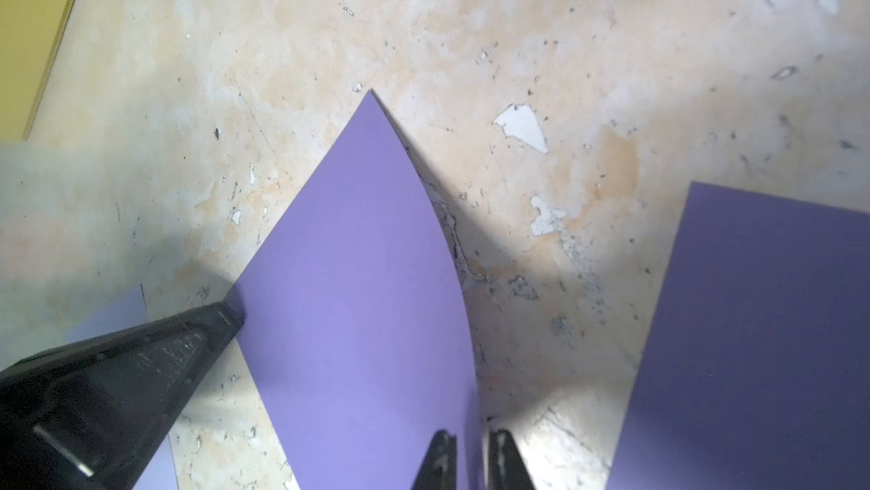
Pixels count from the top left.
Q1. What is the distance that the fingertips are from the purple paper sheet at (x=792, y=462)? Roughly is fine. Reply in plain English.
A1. The purple paper sheet at (x=792, y=462) lies roughly 3 in from the fingertips.

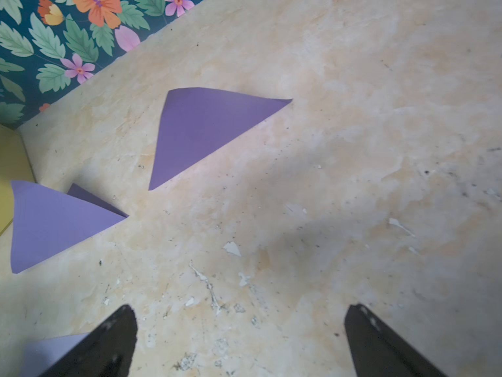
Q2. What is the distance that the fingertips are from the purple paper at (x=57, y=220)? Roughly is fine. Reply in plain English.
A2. The purple paper at (x=57, y=220) lies roughly 12 in from the fingertips.

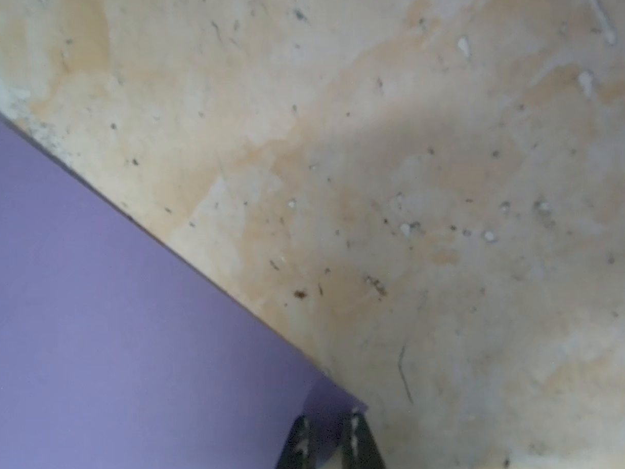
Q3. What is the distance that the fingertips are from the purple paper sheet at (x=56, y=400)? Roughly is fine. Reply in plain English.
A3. The purple paper sheet lies roughly 3 in from the fingertips.

